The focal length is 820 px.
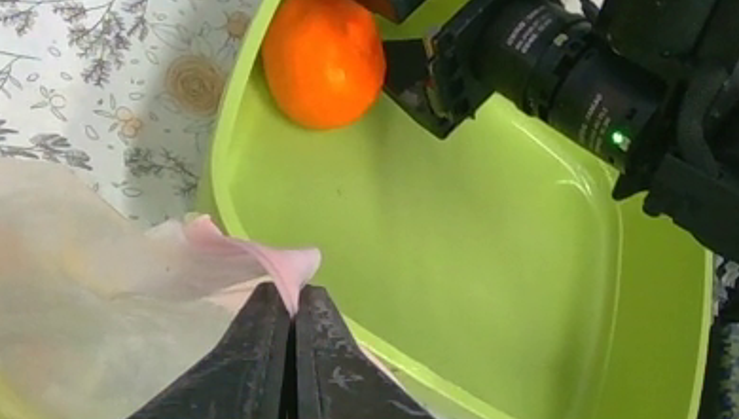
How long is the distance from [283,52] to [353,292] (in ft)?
0.490

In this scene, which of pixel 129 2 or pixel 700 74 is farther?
pixel 129 2

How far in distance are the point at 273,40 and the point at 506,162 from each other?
0.688 ft

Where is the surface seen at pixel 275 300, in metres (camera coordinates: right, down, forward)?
(-0.016, 0.015, 0.133)

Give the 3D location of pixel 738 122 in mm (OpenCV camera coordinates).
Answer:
(168, -40, 387)

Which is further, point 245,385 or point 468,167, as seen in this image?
point 468,167

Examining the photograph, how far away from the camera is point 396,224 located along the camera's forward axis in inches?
20.81

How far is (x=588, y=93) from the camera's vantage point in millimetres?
408

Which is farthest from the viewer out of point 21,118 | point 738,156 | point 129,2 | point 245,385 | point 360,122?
point 360,122

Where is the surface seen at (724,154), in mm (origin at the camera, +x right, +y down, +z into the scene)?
(156, -24, 372)

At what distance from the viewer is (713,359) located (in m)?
0.640

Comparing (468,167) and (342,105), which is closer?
(342,105)

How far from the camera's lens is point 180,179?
45.2cm

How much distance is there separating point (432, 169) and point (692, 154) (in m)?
0.212

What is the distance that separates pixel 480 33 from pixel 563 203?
22.6cm

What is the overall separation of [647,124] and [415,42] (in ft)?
0.535

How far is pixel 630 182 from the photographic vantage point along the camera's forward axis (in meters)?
0.417

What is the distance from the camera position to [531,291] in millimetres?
583

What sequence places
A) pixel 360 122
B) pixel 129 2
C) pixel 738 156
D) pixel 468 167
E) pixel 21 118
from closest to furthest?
1. pixel 738 156
2. pixel 21 118
3. pixel 129 2
4. pixel 360 122
5. pixel 468 167

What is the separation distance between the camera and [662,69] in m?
0.382

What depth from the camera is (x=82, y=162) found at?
422 mm

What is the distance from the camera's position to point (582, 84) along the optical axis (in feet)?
1.346

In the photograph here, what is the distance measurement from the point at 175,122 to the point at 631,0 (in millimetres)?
249
